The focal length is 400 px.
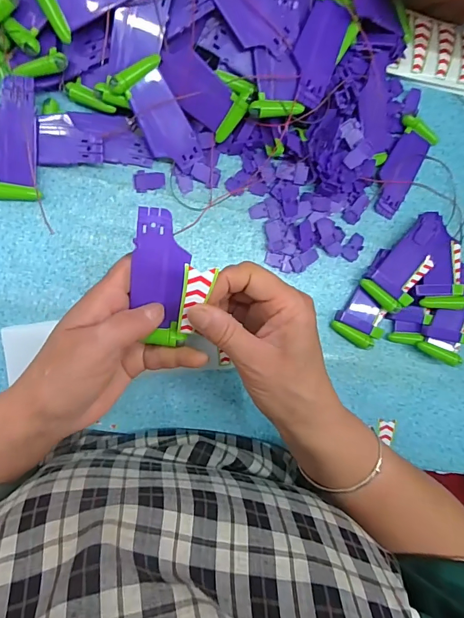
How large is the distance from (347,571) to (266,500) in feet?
0.181

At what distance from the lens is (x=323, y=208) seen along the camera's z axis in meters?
0.358

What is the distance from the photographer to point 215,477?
0.270 meters

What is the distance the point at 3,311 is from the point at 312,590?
285 mm

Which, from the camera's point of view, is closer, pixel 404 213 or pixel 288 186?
pixel 288 186

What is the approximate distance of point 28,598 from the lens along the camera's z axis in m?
0.180

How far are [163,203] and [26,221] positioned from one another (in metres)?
0.114

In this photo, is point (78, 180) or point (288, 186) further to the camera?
point (288, 186)

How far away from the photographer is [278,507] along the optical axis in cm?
25.4

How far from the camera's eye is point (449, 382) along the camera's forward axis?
0.419 m

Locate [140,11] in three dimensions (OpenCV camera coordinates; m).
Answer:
(-0.068, -0.218, 0.277)

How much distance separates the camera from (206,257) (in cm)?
34.8

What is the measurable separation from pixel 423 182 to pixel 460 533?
300 millimetres

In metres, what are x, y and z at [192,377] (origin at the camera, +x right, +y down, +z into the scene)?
(-0.037, 0.060, 0.354)

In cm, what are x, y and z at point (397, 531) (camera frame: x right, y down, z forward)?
(11.6, 15.9, 30.3)

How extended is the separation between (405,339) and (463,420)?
11.1 cm

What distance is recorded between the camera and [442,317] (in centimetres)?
39.4

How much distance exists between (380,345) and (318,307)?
71 mm

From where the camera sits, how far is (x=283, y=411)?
0.837ft

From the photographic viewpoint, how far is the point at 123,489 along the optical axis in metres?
0.232

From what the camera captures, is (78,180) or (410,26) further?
(410,26)

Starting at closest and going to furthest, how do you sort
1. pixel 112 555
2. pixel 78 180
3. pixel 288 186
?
pixel 112 555 → pixel 78 180 → pixel 288 186

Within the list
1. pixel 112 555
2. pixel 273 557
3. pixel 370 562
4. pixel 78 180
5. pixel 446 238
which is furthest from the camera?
pixel 446 238
